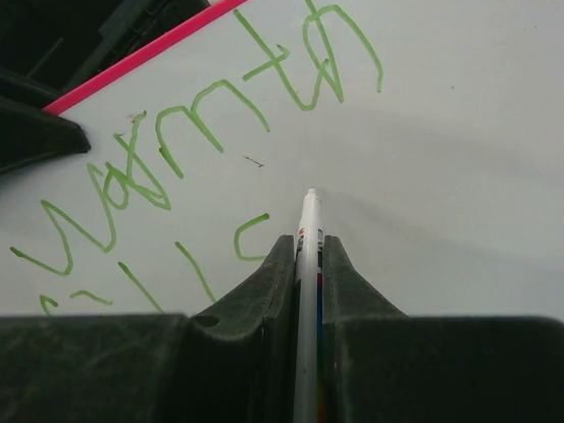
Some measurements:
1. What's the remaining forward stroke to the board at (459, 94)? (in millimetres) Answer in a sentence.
Counting only the direction the gripper points, the board at (459, 94) is ahead of the jaw tips by 78 millimetres.
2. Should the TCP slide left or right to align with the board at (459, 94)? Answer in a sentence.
Horizontally, the board at (459, 94) is offset from the gripper to the right.
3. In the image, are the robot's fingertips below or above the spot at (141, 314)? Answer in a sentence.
The robot's fingertips appear above the spot at (141, 314) in the image.
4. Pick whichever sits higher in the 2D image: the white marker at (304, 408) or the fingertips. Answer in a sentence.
The fingertips are higher in the 2D image.
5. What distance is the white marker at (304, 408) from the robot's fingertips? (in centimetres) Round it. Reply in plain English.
Straight-line range from the fingertips to the white marker at (304, 408): 7 centimetres.
